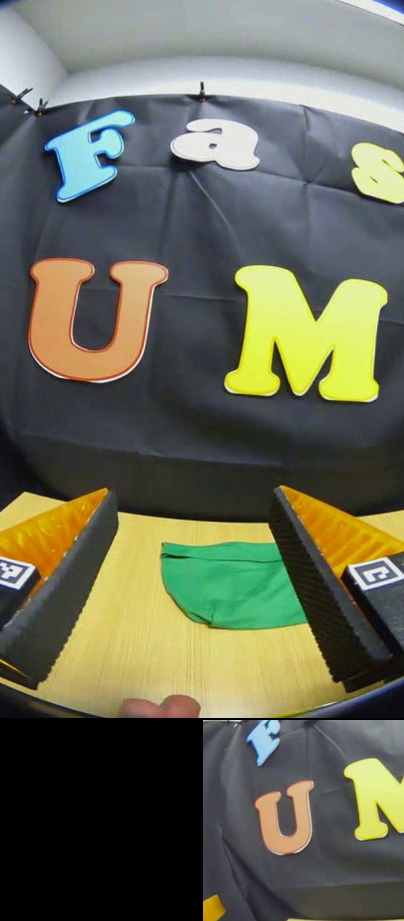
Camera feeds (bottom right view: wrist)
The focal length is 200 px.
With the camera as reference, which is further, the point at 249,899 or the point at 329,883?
the point at 249,899

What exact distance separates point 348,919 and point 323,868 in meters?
0.26

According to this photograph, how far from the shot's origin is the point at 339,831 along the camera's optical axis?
702mm

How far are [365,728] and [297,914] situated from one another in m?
0.90

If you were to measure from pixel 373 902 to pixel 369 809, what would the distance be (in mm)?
401

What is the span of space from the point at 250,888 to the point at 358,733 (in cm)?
85.5

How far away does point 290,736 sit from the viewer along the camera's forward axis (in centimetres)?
80.8

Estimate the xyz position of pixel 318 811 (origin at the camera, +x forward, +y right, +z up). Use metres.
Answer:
(0.736, 0.056, 0.037)

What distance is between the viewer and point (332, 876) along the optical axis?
71.4cm

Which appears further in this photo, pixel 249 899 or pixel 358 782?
pixel 249 899

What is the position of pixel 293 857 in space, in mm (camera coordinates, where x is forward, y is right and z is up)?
(770, -45, -157)

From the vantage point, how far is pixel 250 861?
840mm

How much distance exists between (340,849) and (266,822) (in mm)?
340

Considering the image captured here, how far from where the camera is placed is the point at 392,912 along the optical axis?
24.26 inches

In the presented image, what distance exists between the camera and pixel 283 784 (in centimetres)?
79.2

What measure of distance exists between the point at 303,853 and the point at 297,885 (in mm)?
151

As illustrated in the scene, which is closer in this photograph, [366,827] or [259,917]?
[366,827]

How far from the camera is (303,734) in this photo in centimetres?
78.7

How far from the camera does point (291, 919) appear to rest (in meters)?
0.80

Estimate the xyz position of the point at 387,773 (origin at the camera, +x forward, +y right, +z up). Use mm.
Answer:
(629, 276, 196)

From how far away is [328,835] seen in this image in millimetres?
718
